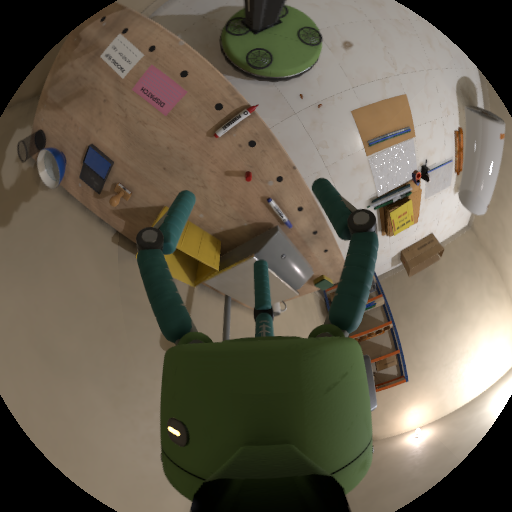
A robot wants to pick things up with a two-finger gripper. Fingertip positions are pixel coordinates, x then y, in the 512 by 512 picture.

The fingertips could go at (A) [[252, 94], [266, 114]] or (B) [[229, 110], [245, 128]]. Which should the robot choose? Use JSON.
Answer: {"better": "B", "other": "off_balance"}

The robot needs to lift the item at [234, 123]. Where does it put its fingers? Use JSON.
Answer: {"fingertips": [[229, 114], [240, 126]]}

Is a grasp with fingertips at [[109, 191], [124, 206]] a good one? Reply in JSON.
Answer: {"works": true}

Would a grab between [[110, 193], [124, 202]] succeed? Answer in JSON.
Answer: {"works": true}

